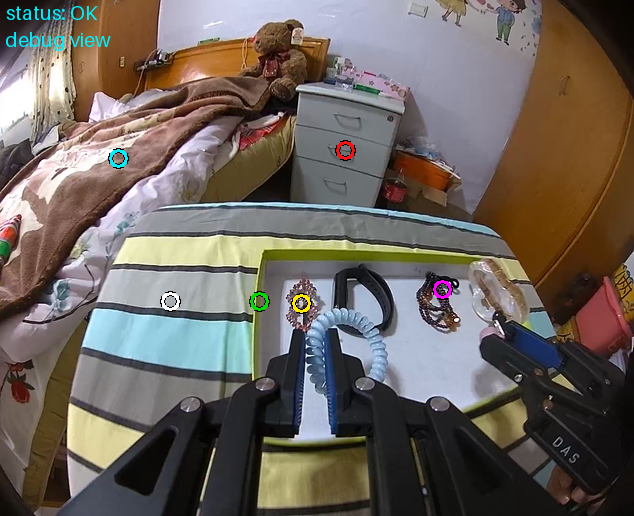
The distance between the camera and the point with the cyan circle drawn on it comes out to fifty centimetres.
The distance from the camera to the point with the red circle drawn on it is eighty-five centimetres.
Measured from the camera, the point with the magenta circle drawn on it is twenty-three centimetres away.
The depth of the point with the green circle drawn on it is eighteen centimetres.
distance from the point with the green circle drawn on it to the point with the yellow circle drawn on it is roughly four centimetres
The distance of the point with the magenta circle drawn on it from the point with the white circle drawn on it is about twenty-six centimetres.
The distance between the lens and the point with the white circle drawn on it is nineteen centimetres.
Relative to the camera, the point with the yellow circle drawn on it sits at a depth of twenty-one centimetres.
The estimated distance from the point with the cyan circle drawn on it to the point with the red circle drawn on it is eighty centimetres.
